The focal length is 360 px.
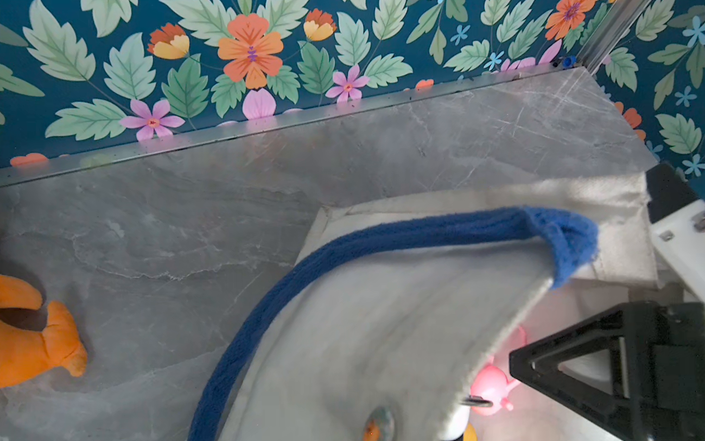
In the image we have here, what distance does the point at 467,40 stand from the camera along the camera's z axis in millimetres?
544

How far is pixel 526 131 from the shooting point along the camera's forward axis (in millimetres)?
541

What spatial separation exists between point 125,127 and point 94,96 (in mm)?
43

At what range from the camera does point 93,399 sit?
31.9 cm

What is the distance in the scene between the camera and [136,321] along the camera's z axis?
0.35 meters

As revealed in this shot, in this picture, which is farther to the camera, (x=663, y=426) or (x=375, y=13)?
(x=375, y=13)

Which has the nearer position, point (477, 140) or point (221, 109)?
point (221, 109)

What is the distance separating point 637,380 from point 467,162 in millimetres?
374

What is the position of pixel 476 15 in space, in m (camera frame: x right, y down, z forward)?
(0.176, -0.267, 0.517)

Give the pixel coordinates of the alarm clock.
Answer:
(491, 386)

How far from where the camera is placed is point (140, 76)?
417 mm

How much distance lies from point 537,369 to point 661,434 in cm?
6.1

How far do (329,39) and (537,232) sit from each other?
0.43m

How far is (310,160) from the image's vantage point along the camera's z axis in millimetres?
468

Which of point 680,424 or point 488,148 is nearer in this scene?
point 680,424

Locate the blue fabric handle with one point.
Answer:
(387, 244)

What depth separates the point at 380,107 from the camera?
0.53 m

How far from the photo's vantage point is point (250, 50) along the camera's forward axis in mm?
440

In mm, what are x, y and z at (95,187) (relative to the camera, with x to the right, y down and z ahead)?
(-272, -31, 417)
